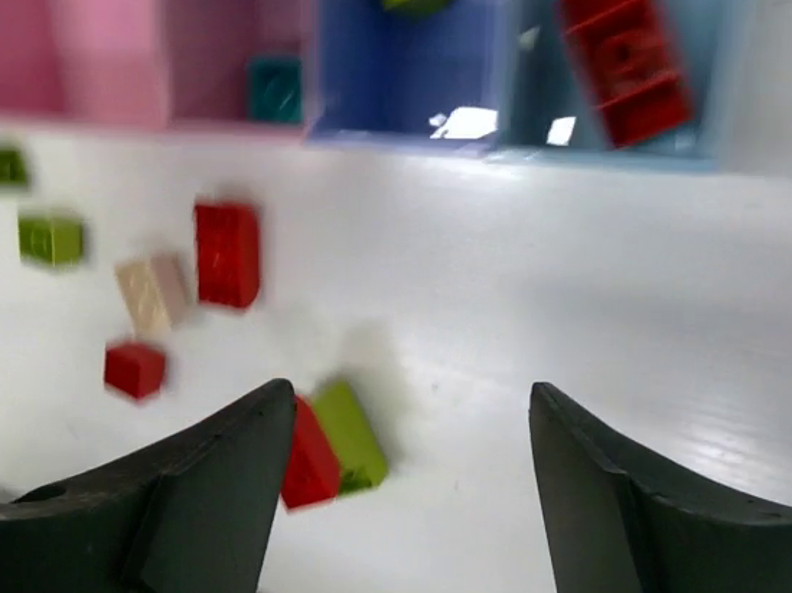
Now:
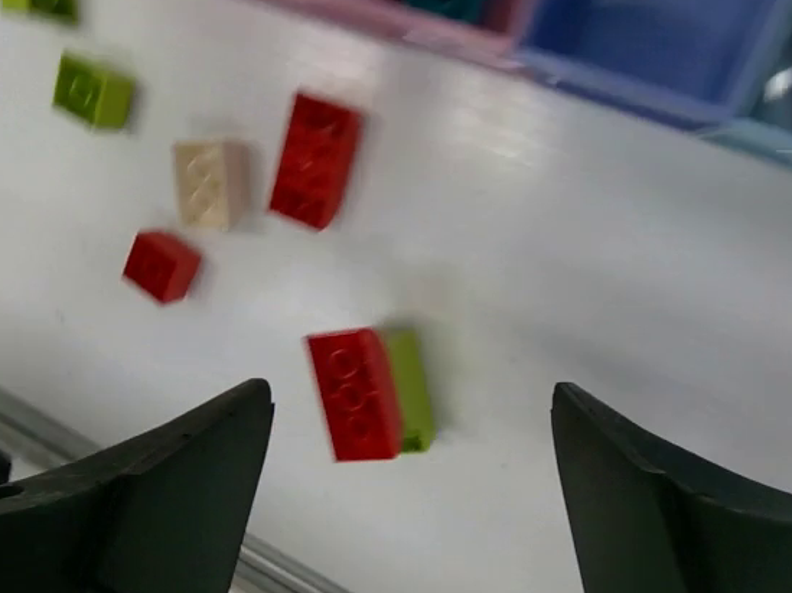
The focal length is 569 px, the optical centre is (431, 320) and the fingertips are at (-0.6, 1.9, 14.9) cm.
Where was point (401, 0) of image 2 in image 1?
[247, 117]
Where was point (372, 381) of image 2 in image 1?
[313, 434]
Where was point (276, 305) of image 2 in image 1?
[231, 382]
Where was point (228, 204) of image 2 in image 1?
[166, 305]
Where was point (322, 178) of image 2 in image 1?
[232, 267]
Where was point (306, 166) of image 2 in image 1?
[216, 260]
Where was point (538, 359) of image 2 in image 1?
[475, 384]
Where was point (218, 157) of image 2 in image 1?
[150, 270]
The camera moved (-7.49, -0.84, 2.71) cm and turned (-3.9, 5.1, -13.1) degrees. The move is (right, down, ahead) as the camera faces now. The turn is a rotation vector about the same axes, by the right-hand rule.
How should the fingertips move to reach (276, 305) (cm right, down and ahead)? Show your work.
Same point in image 1: (231, 382)
Lens distortion: small
With the camera's turn undone = (231, 382) rotated by (3.9, -5.1, 13.1) degrees = (168, 291)
Parallax in x = 168 - 276 = -108 px
Pixels from centre = 168 - 431 = -263 px
Depth = (focal length * move right - pixels from centre * move ahead) / parallax = (569 * (-7.49) - (-263) * 2.71) / (-108) = (-4261.81 - (-712.73)) / (-108) = -3549.08 / (-108) = 32.9 cm
Right of the camera = (x - centre x) * depth / focal length = (276 - 431) * 32.9 / 569 = -9.0 cm
Down from the camera = (y - centre y) * depth / focal length = (305 - 320) * 32.9 / 569 = -0.9 cm
From the fingertips = (right, down, depth) - fingertips = (-9.0, -0.9, 32.9) - (-0.6, 1.9, 14.9) = (-8.4, -2.8, 18.0) cm
Between the fingers? no
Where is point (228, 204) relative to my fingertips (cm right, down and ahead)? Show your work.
Same point in image 1: (166, 305)
Lens distortion: small
With the camera's turn undone = (166, 305) rotated by (3.9, -5.1, 13.1) degrees = (115, 196)
Parallax in x = 115 - 228 = -113 px
Pixels from centre = 115 - 431 = -316 px
Depth = (focal length * move right - pixels from centre * move ahead) / parallax = (569 * (-7.49) - (-316) * 2.71) / (-113) = (-4261.81 - (-856.36)) / (-113) = -3405.45 / (-113) = 30.1 cm
Right of the camera = (x - centre x) * depth / focal length = (228 - 431) * 30.1 / 569 = -10.7 cm
Down from the camera = (y - centre y) * depth / focal length = (204 - 320) * 30.1 / 569 = -6.1 cm
From the fingertips = (right, down, depth) - fingertips = (-10.7, -6.1, 30.1) - (-0.6, 1.9, 14.9) = (-10.1, -8.0, 15.2) cm
Between the fingers? no
